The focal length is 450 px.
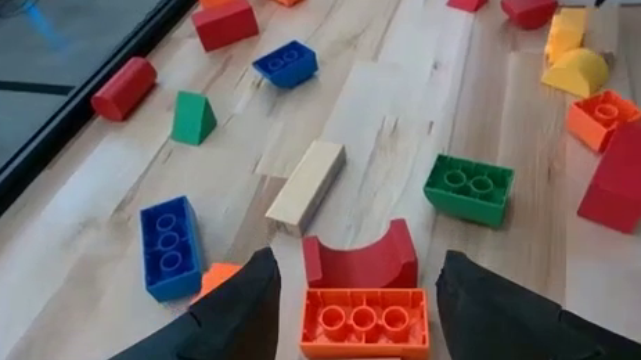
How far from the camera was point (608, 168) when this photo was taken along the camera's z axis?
25.6cm

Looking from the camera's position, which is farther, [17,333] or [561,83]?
[561,83]

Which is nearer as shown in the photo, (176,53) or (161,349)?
(161,349)

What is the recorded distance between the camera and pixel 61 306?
0.924 ft

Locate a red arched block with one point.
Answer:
(360, 256)

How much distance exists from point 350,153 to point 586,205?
0.157 metres

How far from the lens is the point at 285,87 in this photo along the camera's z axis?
0.403 meters

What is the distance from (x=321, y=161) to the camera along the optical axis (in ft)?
1.032

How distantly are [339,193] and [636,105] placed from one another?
224 millimetres

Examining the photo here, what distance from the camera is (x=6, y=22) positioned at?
2.759 m

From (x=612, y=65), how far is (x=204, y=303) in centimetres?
39.4

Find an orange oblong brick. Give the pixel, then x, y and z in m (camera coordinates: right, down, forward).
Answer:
(366, 326), at (0.024, 0.077, 0.232)

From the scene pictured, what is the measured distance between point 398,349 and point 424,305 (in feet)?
0.086

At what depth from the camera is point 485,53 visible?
0.394 m

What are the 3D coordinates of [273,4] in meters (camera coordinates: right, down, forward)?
(-0.053, -0.197, 0.512)

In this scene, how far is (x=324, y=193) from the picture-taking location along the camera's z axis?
0.308 m

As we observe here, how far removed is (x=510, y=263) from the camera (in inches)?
10.13

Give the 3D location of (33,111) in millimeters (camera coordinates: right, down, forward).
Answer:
(-1307, -312, 2023)

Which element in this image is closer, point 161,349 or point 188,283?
point 161,349
